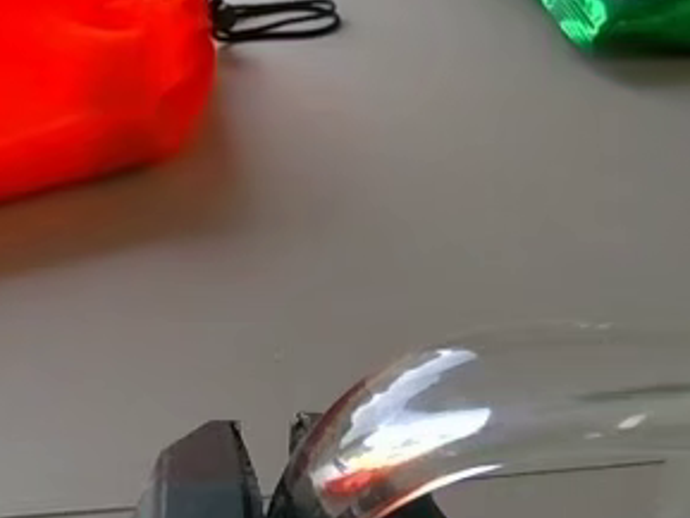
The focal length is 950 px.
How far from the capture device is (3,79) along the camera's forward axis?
268 mm

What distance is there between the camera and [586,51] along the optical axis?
39.1 centimetres

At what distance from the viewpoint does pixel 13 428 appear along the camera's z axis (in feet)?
0.617

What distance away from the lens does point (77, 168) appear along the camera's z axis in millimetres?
277

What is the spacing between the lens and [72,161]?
275 millimetres

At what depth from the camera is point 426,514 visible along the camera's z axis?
0.075 m

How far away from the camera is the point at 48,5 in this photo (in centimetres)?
27.8

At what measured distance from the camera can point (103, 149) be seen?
28.0 cm

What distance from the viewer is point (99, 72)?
0.278 metres
